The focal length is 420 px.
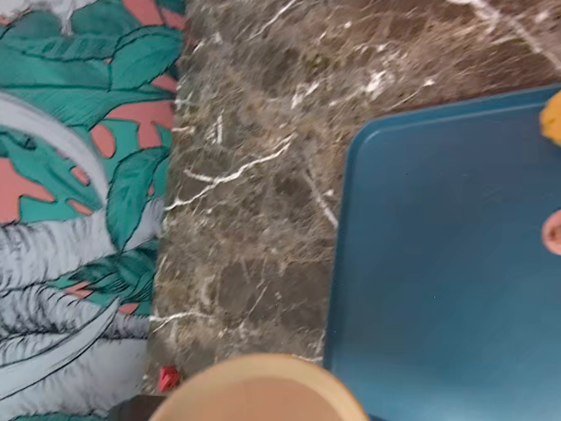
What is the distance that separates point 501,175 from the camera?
1.027 feet

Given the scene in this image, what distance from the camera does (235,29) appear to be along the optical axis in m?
0.641

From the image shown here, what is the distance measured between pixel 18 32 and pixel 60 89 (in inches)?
2.85

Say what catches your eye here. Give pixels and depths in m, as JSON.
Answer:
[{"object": "blue tray", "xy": [444, 273], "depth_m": 0.331}]

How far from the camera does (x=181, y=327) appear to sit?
0.612m

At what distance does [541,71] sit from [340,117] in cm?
20.4

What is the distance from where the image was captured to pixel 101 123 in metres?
0.709

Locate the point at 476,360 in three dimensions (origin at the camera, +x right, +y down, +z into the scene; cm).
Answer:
(15.3, 10.9, 29.6)

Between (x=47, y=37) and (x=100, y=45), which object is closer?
(x=47, y=37)

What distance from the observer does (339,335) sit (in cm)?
40.1

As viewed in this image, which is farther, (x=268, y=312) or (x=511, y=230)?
(x=268, y=312)

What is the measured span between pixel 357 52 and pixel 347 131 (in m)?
0.079

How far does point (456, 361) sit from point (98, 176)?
58.3cm

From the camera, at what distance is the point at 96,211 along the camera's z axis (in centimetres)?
69.1

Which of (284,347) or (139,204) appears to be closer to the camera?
(284,347)

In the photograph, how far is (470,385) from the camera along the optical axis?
11.66 inches

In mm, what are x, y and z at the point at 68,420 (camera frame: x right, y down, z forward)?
(-298, 284, 634)

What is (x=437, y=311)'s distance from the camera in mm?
329
